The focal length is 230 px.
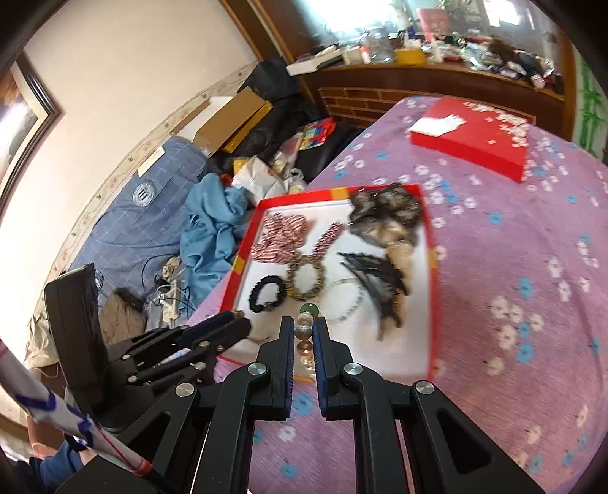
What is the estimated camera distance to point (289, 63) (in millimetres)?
887

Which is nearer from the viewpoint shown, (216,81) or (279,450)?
(279,450)

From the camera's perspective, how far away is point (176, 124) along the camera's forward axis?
1.085 meters

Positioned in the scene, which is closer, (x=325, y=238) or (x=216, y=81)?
(x=325, y=238)

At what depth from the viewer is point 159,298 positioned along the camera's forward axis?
843 millimetres

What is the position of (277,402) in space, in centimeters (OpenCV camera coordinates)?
(-0.8, 4.6, 6.7)

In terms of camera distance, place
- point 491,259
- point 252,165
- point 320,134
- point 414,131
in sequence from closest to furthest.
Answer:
point 491,259
point 414,131
point 252,165
point 320,134

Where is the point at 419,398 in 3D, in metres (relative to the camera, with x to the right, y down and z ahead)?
(0.039, 0.044, 0.059)

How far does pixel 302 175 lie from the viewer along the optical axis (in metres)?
0.964

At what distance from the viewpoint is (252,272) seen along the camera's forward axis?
34.7 centimetres

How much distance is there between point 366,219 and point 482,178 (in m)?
0.231

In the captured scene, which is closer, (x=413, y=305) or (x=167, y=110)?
(x=413, y=305)

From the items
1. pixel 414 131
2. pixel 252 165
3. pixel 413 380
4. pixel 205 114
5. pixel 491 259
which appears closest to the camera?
pixel 413 380

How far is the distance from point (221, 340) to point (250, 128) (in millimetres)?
1011

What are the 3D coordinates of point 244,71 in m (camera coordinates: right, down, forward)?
(-0.372, -1.283, 1.148)

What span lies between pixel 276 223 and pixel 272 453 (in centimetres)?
30.4

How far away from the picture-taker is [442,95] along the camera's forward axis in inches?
19.89

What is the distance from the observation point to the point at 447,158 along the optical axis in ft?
1.071

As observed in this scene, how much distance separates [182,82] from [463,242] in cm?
160.1

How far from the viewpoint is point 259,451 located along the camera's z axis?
0.200 meters

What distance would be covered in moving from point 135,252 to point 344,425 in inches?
49.14

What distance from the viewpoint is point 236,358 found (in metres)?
0.281

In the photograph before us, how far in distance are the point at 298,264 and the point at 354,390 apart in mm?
248
